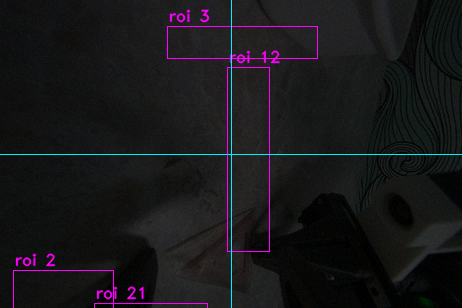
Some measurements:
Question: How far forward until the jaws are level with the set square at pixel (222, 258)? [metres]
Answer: 0.031 m

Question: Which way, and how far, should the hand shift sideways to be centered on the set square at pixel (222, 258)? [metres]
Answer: right: 0.004 m

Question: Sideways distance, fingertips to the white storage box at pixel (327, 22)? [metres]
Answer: right: 0.065 m

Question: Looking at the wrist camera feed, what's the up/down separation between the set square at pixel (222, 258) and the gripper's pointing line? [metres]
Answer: down: 0.046 m

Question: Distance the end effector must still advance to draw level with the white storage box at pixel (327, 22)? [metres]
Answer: 0.065 m

